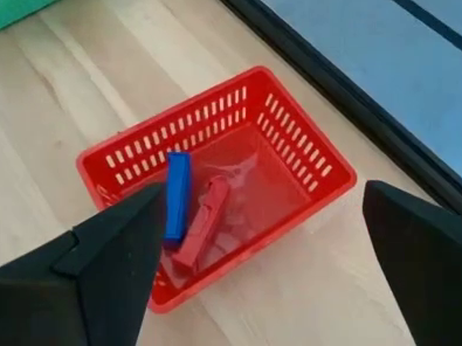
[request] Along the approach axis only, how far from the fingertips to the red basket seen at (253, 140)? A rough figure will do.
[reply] Close to 199 mm.
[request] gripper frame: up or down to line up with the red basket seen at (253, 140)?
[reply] It's down in the gripper's frame.
